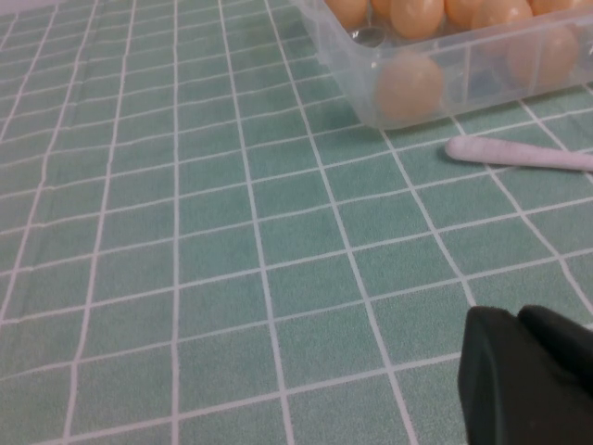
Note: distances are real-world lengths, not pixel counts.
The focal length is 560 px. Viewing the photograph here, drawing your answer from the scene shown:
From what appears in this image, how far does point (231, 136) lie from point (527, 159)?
0.199 meters

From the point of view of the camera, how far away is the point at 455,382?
0.237 meters

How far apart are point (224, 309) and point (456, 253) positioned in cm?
12.2

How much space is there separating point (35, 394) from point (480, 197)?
0.250 meters

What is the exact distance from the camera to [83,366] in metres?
0.273

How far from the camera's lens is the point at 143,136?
42.6 centimetres

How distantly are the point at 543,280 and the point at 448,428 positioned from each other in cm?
9.2

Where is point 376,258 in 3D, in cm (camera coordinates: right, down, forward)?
(4.1, 1.6, 29.7)

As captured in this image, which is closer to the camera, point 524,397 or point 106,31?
point 524,397

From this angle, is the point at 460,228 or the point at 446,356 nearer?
the point at 446,356

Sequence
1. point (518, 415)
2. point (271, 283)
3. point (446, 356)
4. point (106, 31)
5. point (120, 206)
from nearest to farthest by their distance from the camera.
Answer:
point (518, 415), point (446, 356), point (271, 283), point (120, 206), point (106, 31)

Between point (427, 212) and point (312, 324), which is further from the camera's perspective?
point (427, 212)

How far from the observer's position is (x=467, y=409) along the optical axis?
11.4 cm

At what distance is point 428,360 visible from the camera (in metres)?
0.247

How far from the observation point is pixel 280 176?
0.363 metres

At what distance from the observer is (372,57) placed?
0.340 m

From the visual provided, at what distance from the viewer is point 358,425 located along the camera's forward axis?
0.229 m

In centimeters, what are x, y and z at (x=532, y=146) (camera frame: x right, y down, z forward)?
(13.9, -4.9, 33.7)

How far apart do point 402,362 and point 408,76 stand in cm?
18.3

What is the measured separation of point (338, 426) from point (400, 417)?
25 millimetres

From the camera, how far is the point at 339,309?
275mm

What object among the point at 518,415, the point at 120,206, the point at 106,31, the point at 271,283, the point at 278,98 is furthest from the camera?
the point at 106,31

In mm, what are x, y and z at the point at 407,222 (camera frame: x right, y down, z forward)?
(61, -3, 313)
